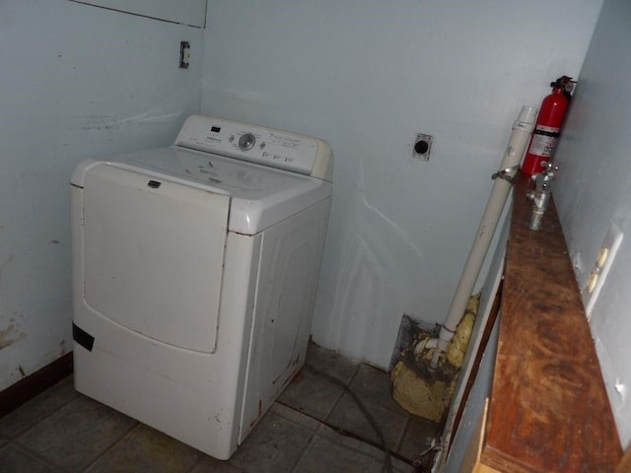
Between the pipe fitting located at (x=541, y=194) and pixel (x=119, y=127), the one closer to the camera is the pipe fitting located at (x=541, y=194).
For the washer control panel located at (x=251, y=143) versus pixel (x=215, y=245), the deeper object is the washer control panel located at (x=251, y=143).
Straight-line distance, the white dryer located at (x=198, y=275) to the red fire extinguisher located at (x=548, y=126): one hundred forty centimetres.
